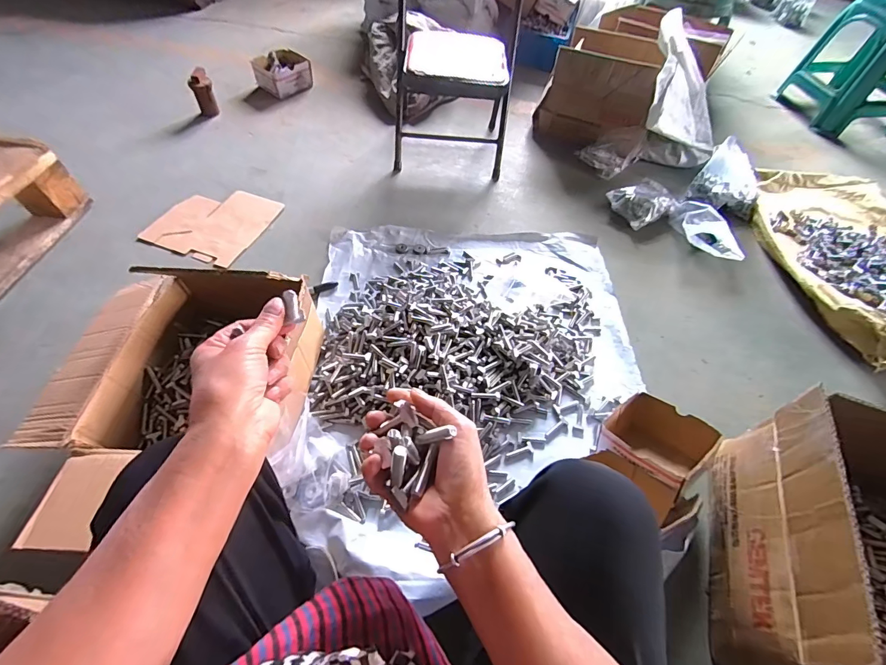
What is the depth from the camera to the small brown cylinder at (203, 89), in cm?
132.3
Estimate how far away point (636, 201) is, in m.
1.126
